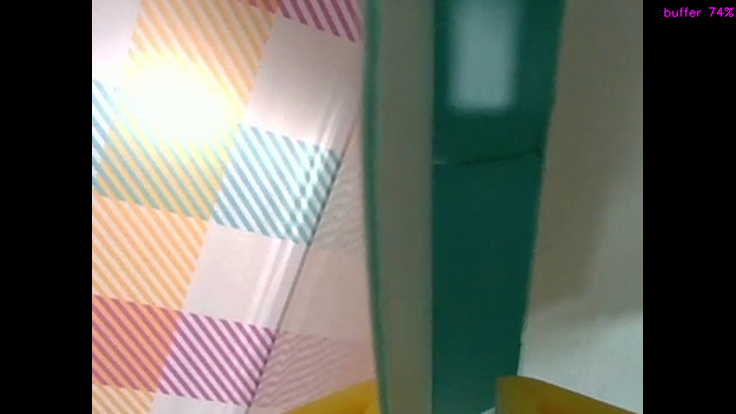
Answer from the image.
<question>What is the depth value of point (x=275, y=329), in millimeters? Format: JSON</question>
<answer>{"value_mm": 579}</answer>
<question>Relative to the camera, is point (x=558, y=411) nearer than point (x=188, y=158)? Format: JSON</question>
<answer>{"value": true}</answer>
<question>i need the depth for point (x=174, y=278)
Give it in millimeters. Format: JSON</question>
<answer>{"value_mm": 547}</answer>
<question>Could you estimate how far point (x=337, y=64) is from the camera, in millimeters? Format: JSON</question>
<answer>{"value_mm": 483}</answer>
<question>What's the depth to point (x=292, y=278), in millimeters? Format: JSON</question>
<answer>{"value_mm": 558}</answer>
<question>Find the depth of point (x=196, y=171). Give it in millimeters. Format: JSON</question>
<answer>{"value_mm": 508}</answer>
